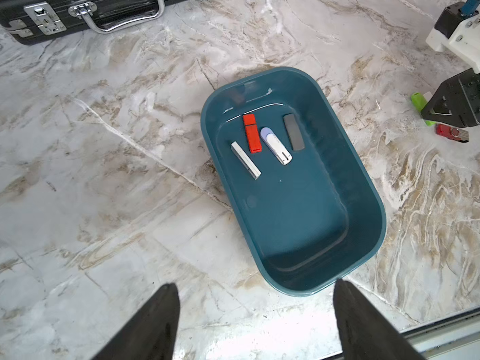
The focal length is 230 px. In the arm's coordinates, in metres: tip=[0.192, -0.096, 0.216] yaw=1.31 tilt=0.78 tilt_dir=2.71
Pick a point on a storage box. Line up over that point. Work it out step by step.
Storage box: pixel (291, 221)
Spot straight below the gripper: (231, 253)
Gap right in the picture ≈ 0.079 m
Gap up in the picture ≈ 0.039 m
Picture right, in the arm's axes = (cos(yaw), sin(yaw)) = (cos(1.31), sin(1.31)) = (0.258, 0.966)
Picture up, in the arm's axes = (-sin(yaw), cos(yaw)) = (-0.966, 0.258)
Move = gap right × picture right + gap up × picture up = 0.079 × (0.258, 0.966) + 0.039 × (-0.966, 0.258) = (-0.017, 0.086) m
New position = tip + move = (0.192, -0.096) + (-0.017, 0.086) = (0.175, -0.010) m
Length of the move = √((-0.017)² + 0.086²) = 0.088 m
Lined up before moving (within 0.02 m)? 0.088 ≥ 0.02, so no
